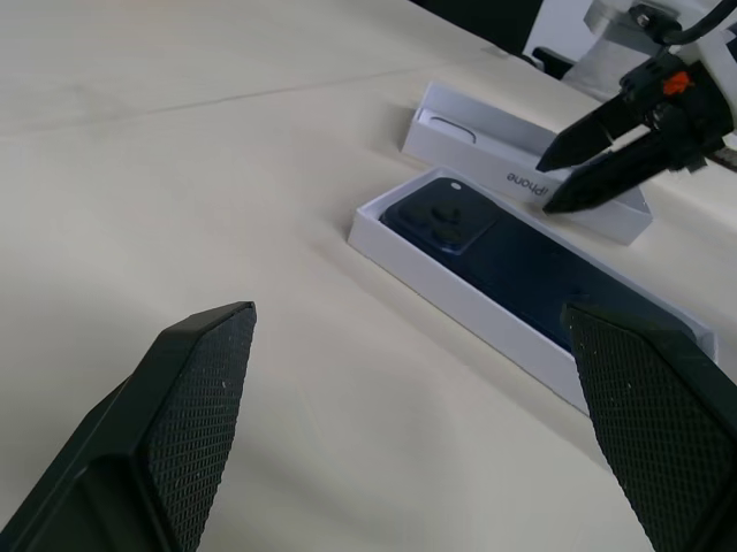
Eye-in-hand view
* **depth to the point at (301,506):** 11.2 centimeters
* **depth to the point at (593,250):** 29.6 centimeters
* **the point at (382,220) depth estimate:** 20.8 centimeters
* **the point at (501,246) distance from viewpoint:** 21.8 centimeters
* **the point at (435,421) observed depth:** 15.9 centimeters
